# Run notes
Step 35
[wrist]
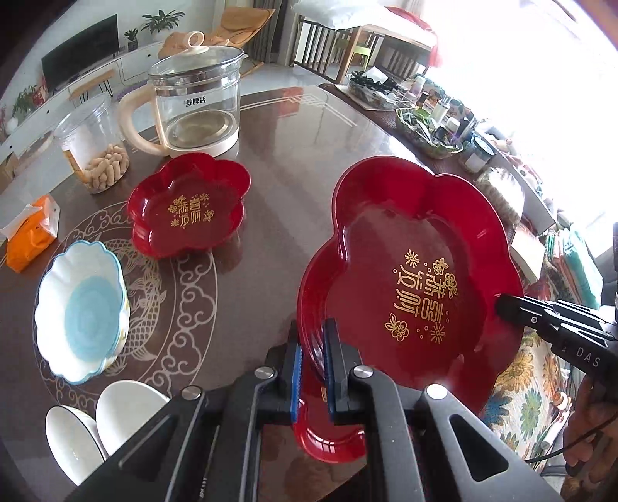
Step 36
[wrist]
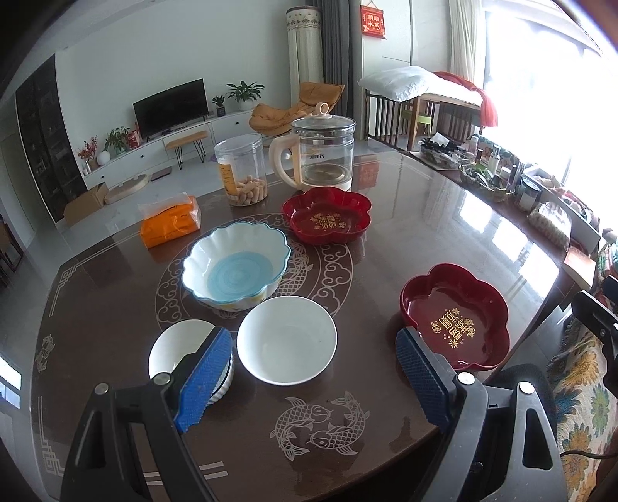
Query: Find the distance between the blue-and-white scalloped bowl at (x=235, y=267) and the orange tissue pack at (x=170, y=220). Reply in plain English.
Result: Straight-line distance, the blue-and-white scalloped bowl at (x=235, y=267) to the orange tissue pack at (x=170, y=220): 219 millimeters.
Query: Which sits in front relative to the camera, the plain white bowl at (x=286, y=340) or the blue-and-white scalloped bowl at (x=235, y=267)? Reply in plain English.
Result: From the camera's viewpoint, the closer of the plain white bowl at (x=286, y=340) and the blue-and-white scalloped bowl at (x=235, y=267) is the plain white bowl.
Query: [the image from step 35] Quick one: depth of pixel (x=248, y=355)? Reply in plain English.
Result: The range from the camera to pixel (x=248, y=355) is 244 millimeters.
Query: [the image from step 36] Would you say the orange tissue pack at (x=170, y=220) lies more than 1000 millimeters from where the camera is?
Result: No.
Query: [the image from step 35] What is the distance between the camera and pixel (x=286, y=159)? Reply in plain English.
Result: Pixel (x=286, y=159) lies at roughly 384 millimeters from the camera.
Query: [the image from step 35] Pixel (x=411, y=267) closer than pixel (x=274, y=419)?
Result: No.
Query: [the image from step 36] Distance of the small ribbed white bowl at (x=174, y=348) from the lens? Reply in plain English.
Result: The distance from the camera to the small ribbed white bowl at (x=174, y=348) comes out to 255 millimeters.
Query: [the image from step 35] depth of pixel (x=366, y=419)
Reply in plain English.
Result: The z-distance from the camera to pixel (x=366, y=419) is 61 millimeters.
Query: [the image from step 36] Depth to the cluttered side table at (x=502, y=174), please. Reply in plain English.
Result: Along the camera's viewing axis, the cluttered side table at (x=502, y=174) is 735 millimeters out.
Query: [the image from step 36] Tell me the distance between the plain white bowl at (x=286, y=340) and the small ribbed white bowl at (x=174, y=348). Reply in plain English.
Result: The direct distance between the plain white bowl at (x=286, y=340) and the small ribbed white bowl at (x=174, y=348) works out to 150 millimeters.
